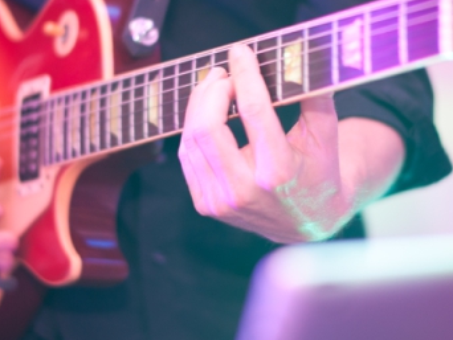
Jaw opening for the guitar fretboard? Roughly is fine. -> 6 cm.
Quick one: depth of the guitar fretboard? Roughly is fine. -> 80 cm.
